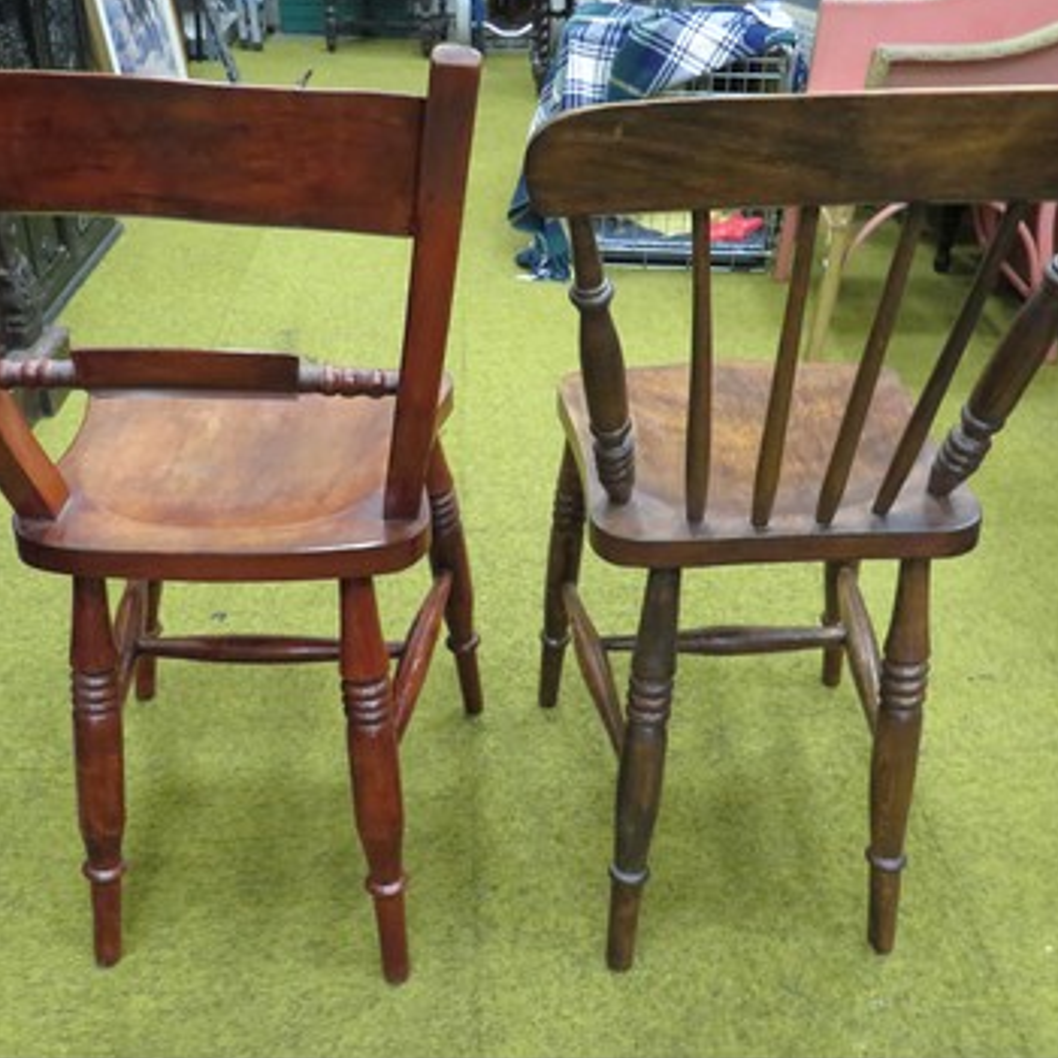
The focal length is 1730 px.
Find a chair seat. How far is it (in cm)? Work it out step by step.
Position in the image: (228, 491)
Edge pixels: (16, 521), (424, 503)
Size in the image = √((424 − 16)² + (521 − 503)²) = 408 px
Real size ≈ 35.8 cm
Distance from the camera = focal length × real size ÷ size in the image = 1730 × 35.8 ÷ 408 = 151.8 cm
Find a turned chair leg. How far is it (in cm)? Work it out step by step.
Position in the image: (373, 766)
Edge pixels: (355, 581), (397, 980)
Size in the image = √((397 − 355)² + (980 − 581)²) = 401 px
Real size ≈ 35.9 cm
Distance from the camera = focal length × real size ÷ size in the image = 1730 × 35.9 ÷ 401 = 154.9 cm
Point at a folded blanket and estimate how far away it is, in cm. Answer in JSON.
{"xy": [636, 74], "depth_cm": 296.7}
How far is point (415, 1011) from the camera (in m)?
1.637
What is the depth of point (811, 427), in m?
1.607
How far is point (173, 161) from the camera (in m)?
1.223
